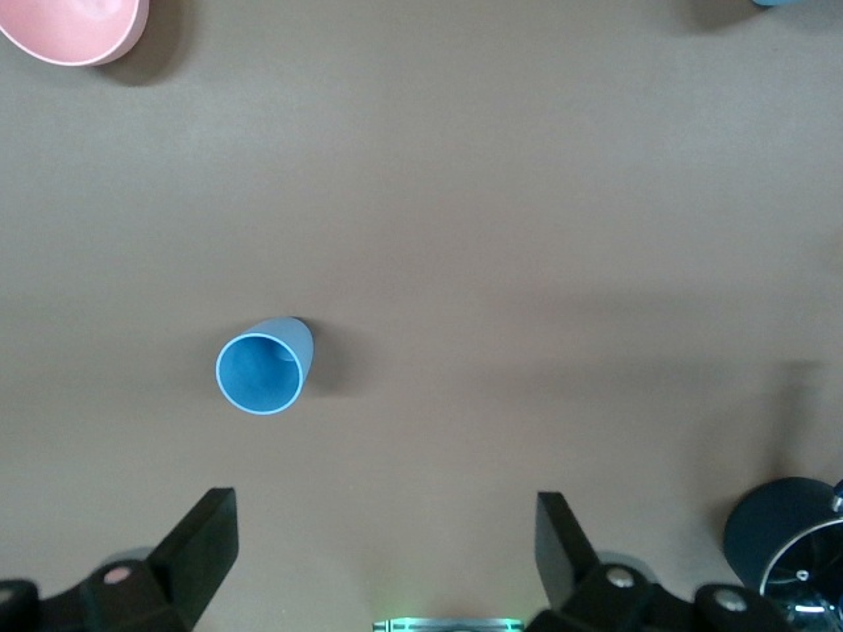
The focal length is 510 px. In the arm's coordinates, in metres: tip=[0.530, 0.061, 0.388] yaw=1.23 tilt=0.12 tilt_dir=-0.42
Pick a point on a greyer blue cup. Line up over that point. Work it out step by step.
Greyer blue cup: at (265, 365)
Spot straight below the gripper: (414, 289)
Gap right in the picture ≈ -0.158 m
Gap up in the picture ≈ -0.074 m
Picture right, in the arm's axes = (cos(yaw), sin(yaw)) = (cos(1.23), sin(1.23)) = (0.334, 0.942)
Picture up, in the arm's axes = (-sin(yaw), cos(yaw)) = (-0.942, 0.334)
Move = gap right · picture right + gap up · picture up = -0.158 · (0.334, 0.942) + (-0.074) · (-0.942, 0.334) = (0.017, -0.174) m
New position = tip + move = (0.530, 0.061) + (0.017, -0.174) = (0.547, -0.113) m
Distance to move = √(0.017² + (-0.174)²) = 0.175 m
Already lined up (within 0.02 m)? 0.175 ≥ 0.02, so no
